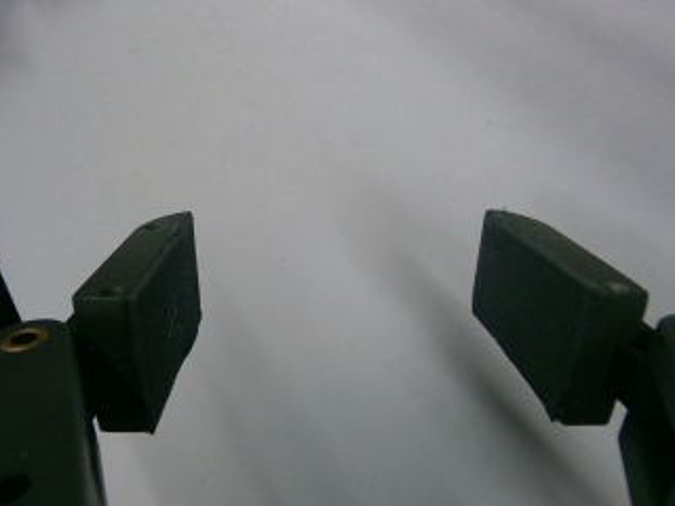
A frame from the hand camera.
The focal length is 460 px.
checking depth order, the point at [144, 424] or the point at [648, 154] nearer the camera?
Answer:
The point at [144, 424].
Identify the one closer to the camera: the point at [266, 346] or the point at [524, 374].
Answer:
The point at [524, 374].
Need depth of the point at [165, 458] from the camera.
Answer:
0.149 m.
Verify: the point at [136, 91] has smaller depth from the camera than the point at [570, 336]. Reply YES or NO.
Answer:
NO.
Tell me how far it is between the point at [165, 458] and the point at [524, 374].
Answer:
0.119 m.
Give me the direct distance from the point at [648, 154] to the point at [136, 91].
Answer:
0.211 m.
